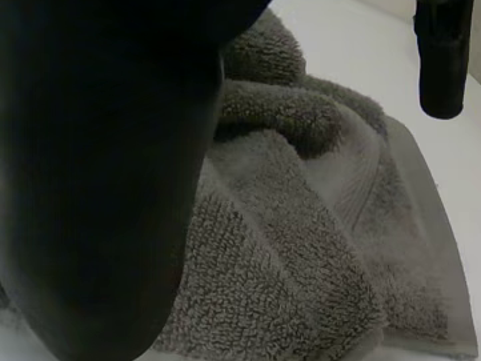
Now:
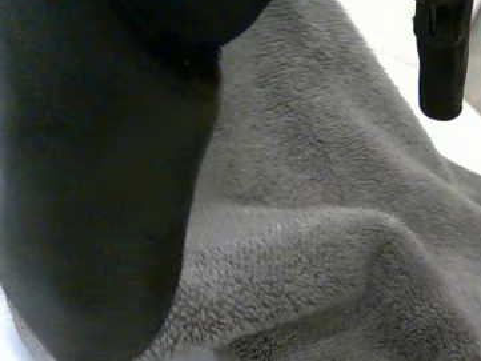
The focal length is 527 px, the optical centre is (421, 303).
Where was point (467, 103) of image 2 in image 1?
hidden
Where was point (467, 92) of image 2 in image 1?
hidden
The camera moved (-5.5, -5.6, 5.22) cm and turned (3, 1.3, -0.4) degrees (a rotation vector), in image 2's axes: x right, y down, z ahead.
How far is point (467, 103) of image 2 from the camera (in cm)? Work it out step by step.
In image 1: hidden, so can't triangulate
Depth by eye ~ 84.5 cm
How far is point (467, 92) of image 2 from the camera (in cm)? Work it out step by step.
In image 1: hidden, so can't triangulate
Depth by eye ~ 84.6 cm
